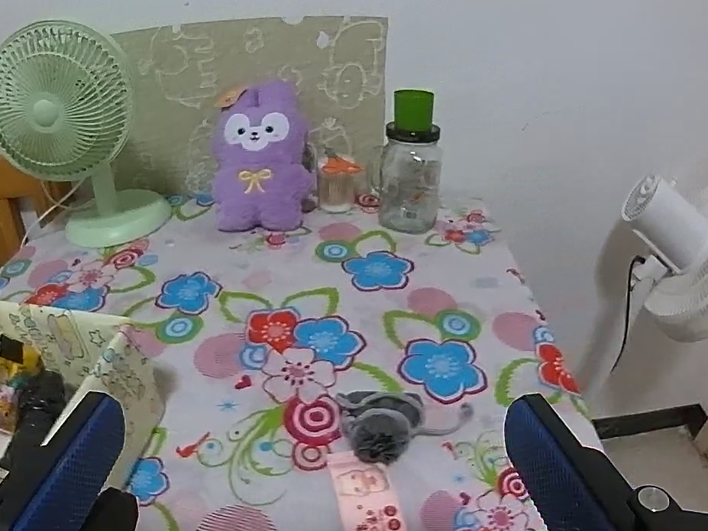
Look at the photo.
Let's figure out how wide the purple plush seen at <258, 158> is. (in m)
0.127 m
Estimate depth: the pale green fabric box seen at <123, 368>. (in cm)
29.8 cm
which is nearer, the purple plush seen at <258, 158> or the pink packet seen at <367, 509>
the pink packet
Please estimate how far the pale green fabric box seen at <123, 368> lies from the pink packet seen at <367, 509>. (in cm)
18.9 cm
